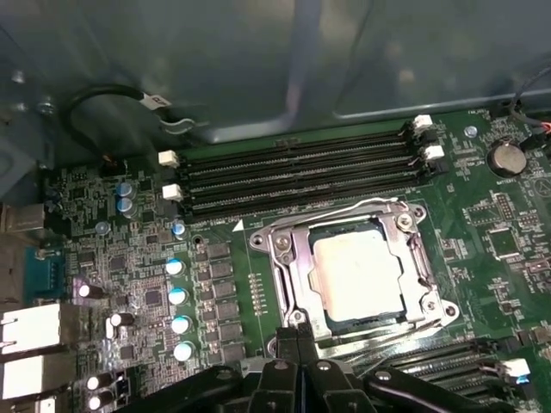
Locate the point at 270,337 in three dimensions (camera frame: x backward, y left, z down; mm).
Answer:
(-172, 2, 64)

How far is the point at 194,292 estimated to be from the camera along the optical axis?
17.7cm

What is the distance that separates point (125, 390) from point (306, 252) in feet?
0.350

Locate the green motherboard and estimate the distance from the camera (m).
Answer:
[498, 231], 0.197 m

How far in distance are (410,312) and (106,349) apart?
0.501 ft

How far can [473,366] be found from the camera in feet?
0.554

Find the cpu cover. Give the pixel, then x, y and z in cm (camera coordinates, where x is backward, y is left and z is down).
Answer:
(289, 263), at (-18.1, -0.8, 2.8)

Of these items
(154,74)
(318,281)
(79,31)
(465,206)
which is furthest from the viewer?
(465,206)

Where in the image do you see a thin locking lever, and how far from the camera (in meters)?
[413,330], 0.174 meters

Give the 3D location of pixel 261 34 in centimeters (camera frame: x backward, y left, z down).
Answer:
(-13.8, 0.5, -7.1)

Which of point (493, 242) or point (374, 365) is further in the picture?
point (493, 242)

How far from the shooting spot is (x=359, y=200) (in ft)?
0.644

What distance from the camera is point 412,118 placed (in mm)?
220

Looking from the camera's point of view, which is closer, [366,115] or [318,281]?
[318,281]

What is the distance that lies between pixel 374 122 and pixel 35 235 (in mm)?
199

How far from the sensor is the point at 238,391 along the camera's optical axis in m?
0.104

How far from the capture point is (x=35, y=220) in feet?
0.522

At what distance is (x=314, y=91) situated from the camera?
7.07 inches

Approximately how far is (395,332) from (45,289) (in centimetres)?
17.6

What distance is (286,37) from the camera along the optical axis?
14.2 centimetres
